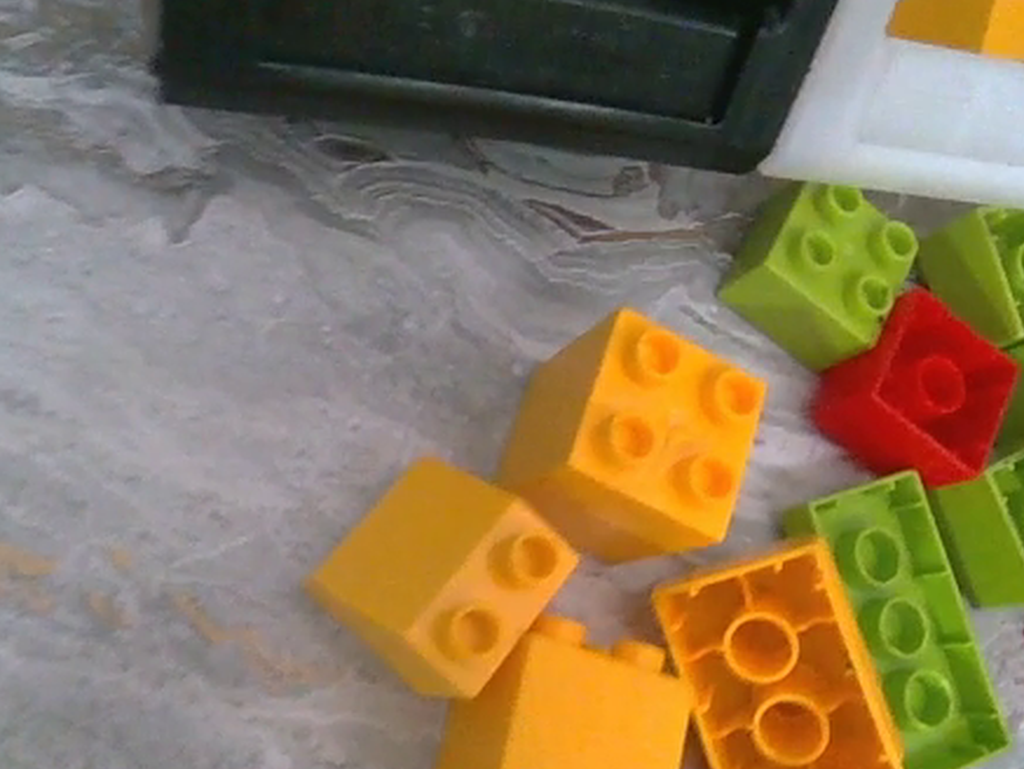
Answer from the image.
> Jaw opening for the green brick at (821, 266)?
34mm
